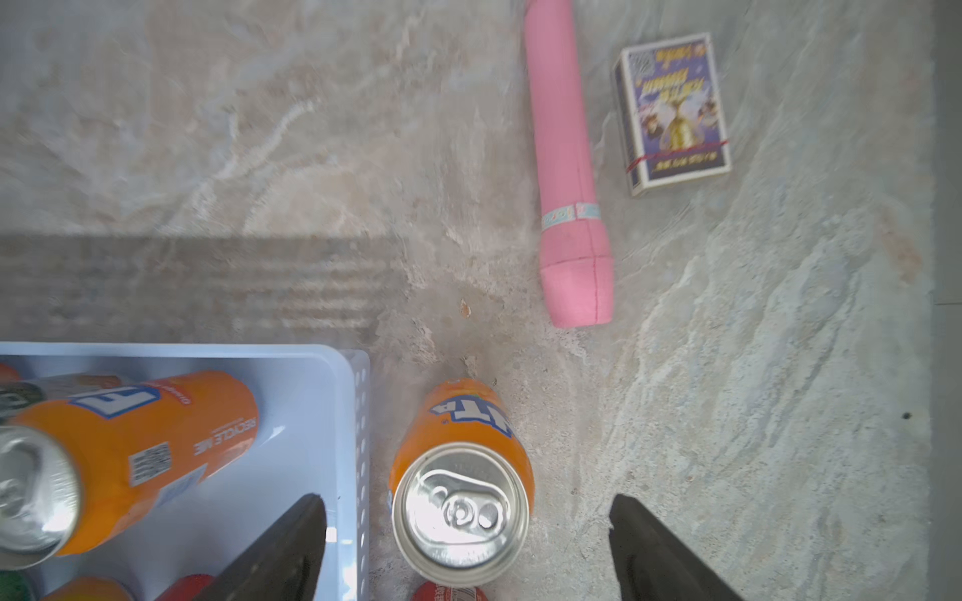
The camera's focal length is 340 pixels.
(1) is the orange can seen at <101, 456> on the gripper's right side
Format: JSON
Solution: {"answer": false}
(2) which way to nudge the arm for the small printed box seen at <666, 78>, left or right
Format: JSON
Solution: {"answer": "right"}
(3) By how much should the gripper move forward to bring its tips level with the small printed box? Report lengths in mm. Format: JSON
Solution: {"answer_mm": 208}
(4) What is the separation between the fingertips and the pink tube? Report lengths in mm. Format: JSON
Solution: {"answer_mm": 153}
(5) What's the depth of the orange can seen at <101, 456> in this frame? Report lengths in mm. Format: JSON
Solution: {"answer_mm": 142}
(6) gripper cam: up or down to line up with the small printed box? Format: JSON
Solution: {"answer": "up"}
